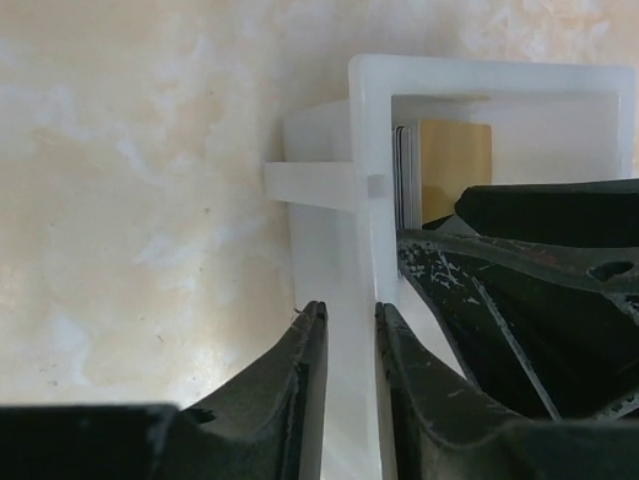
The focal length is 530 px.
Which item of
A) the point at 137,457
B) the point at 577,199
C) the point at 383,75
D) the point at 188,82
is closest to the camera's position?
the point at 137,457

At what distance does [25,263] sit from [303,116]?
0.355 ft

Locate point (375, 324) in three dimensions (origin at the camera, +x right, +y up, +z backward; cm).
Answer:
(1.5, -2.3, -14.1)

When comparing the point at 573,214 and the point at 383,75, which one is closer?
the point at 383,75

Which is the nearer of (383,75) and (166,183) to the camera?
(383,75)

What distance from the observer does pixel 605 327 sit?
0.406 ft

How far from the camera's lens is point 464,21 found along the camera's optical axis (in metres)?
0.248

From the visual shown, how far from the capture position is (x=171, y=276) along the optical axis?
0.202 m

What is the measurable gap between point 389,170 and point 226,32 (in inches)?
3.74

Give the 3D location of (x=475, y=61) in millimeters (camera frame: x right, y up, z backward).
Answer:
(48, 54, -160)

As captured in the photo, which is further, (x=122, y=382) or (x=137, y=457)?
(x=122, y=382)

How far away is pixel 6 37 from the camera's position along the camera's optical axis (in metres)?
0.170

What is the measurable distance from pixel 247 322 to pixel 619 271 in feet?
0.473

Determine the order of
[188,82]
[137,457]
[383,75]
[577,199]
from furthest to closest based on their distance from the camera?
[188,82] > [577,199] > [383,75] > [137,457]

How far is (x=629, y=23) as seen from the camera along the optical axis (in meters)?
0.302

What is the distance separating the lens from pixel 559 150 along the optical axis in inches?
8.15

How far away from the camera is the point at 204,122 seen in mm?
200

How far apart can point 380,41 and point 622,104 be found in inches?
3.98

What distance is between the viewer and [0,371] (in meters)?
0.180

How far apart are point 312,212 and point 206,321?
0.060 m

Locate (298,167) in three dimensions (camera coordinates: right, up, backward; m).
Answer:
(-0.007, 0.025, -0.188)

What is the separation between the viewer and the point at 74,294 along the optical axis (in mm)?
188

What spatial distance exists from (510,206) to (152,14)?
142 mm
